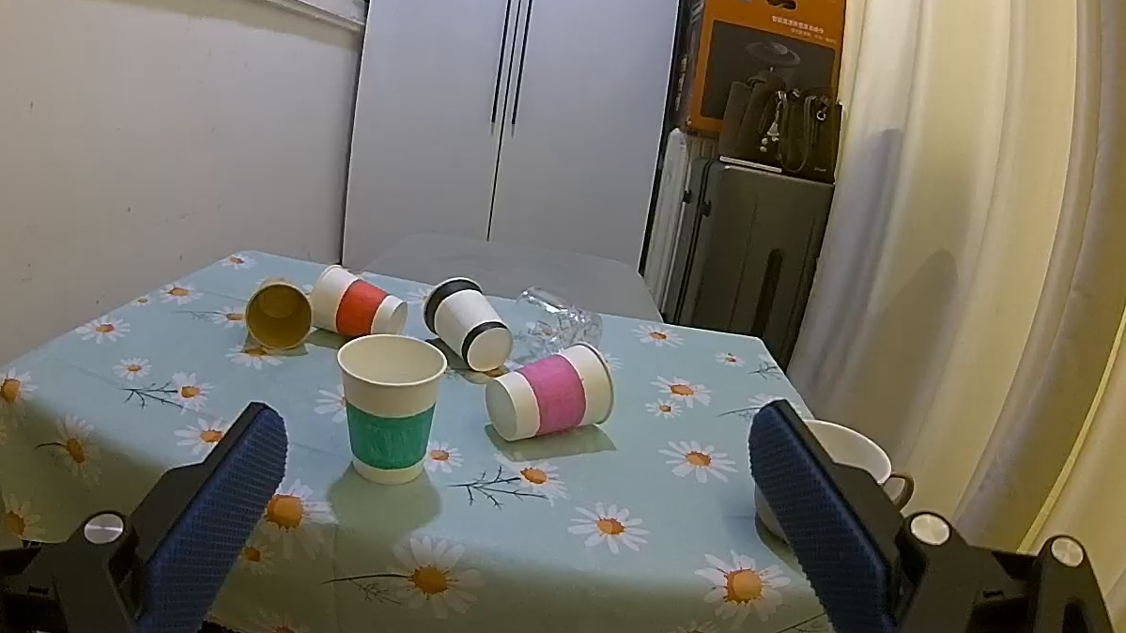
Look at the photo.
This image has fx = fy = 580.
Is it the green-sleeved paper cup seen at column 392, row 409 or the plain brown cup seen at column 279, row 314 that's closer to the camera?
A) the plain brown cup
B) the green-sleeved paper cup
B

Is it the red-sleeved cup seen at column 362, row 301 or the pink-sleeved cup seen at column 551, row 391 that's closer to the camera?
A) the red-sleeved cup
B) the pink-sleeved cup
B

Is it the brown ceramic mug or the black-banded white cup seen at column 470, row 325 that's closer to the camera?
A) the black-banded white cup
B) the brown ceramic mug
B

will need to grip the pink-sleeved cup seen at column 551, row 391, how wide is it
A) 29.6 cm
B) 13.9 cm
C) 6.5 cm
C

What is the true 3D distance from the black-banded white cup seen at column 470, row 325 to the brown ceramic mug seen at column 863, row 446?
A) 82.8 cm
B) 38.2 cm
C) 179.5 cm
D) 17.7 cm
B

